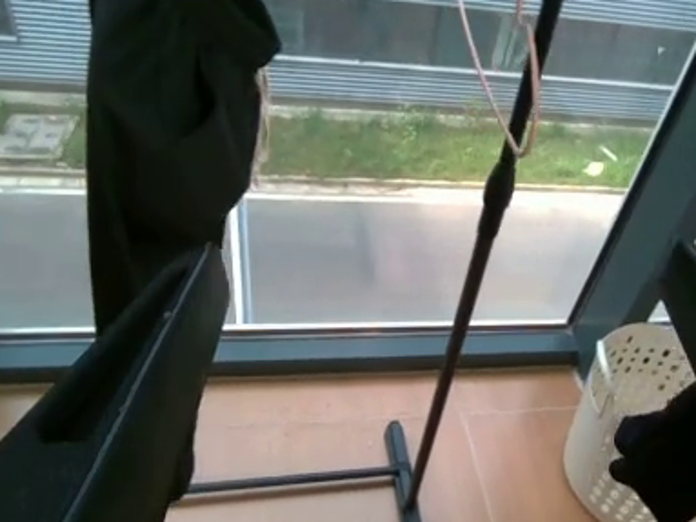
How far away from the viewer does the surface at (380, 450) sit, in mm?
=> 1349
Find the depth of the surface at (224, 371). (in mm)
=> 1476
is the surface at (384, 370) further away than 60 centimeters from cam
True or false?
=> True
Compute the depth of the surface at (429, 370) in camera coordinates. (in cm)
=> 153.7
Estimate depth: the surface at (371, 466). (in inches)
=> 51.7
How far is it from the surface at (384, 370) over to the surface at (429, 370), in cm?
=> 11.9
